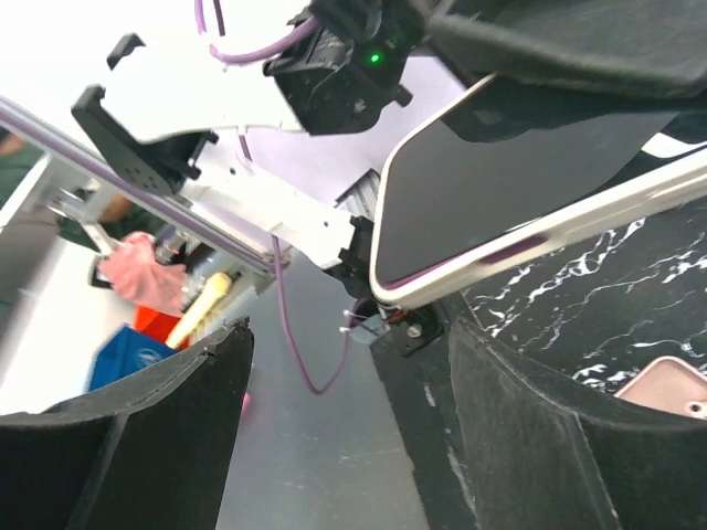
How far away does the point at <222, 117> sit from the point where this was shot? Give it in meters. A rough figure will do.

~0.33m.

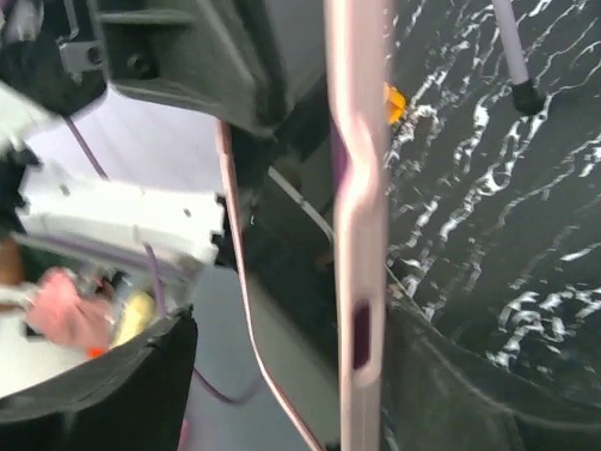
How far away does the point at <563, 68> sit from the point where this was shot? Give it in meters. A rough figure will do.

~0.42m.

